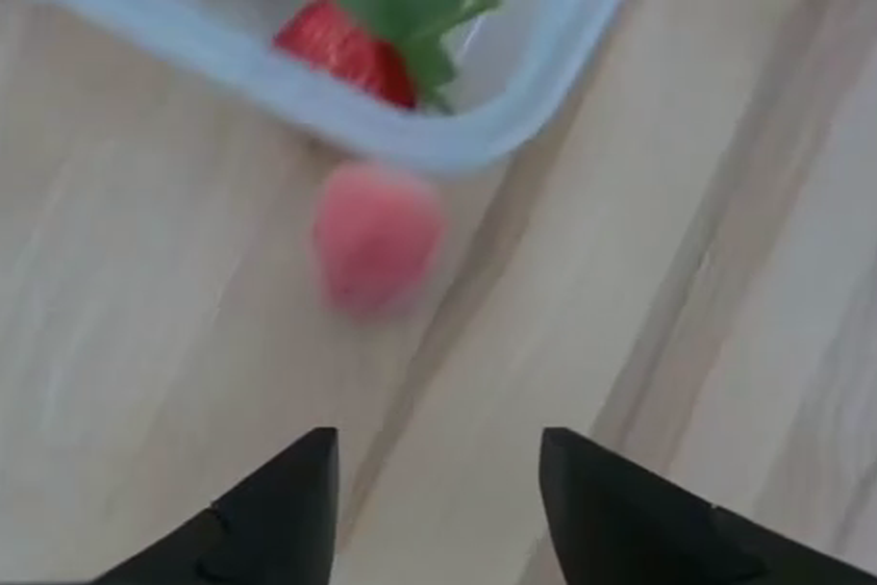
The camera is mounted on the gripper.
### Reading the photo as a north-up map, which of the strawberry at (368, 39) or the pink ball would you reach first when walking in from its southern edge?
the pink ball

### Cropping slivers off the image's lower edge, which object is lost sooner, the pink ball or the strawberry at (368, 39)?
the pink ball

